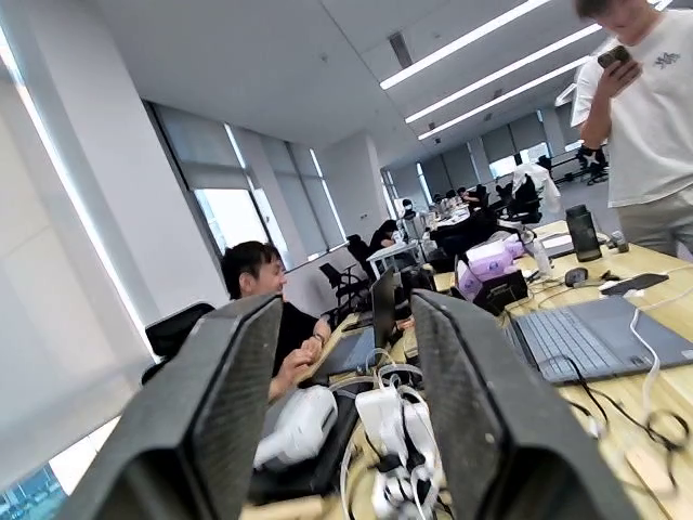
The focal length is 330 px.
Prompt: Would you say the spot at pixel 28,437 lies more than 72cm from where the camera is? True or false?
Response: True.

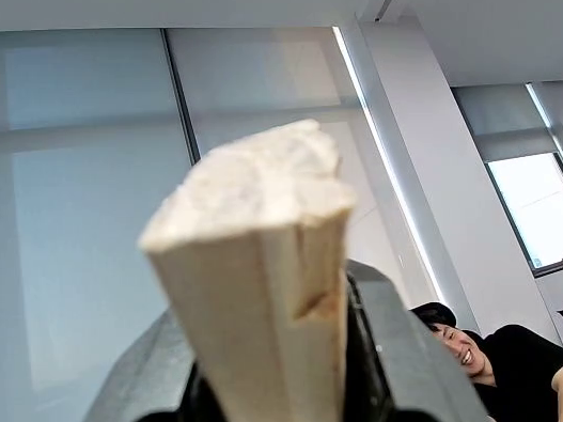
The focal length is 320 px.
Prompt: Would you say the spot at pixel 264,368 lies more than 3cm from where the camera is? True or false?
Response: True.

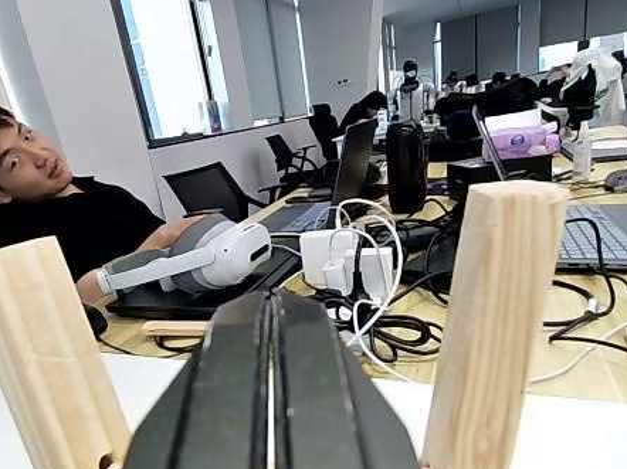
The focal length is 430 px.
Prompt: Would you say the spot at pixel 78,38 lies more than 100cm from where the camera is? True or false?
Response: True.

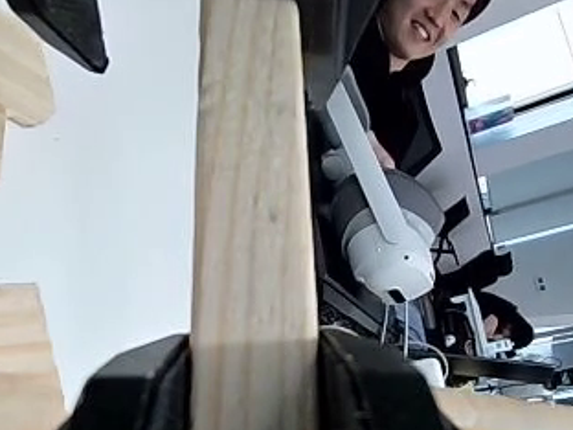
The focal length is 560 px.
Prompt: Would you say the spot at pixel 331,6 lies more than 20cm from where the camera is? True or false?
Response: False.

